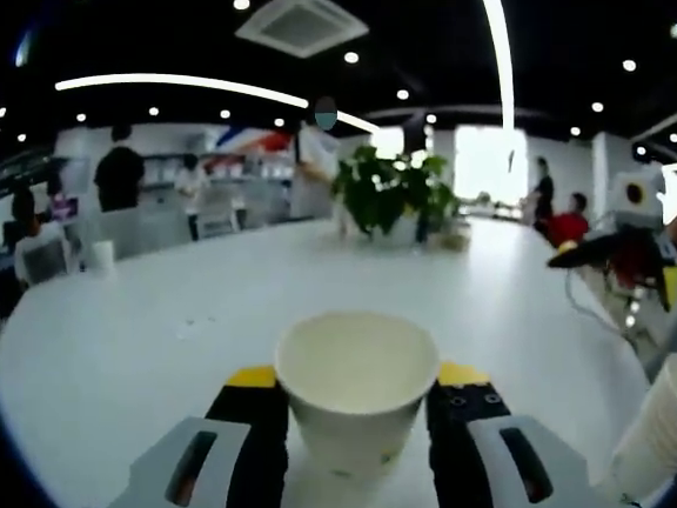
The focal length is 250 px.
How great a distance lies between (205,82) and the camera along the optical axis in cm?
241.8

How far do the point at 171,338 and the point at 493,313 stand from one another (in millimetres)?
461

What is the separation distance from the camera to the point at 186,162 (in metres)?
3.863

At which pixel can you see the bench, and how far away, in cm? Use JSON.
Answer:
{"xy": [183, 322], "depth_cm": 29.9}

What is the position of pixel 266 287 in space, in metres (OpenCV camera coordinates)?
(-0.130, 0.060, 0.436)

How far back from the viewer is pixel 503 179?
414.6 cm

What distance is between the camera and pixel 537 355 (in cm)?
21.1

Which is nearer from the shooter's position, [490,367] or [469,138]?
[490,367]

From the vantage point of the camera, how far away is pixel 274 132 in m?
5.374

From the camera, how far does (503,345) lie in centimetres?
24.5

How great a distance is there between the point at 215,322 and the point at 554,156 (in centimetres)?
573.9

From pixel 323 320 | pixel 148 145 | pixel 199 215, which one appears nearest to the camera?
pixel 323 320

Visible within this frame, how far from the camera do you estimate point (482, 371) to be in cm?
20.9

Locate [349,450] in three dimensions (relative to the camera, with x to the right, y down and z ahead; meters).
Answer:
(0.003, 0.079, 0.077)

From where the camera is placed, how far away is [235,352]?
9.85 inches

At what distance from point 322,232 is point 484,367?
2.702ft

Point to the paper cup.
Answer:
[356, 387]

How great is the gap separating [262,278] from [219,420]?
1.418 ft

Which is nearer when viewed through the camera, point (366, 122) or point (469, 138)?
point (469, 138)
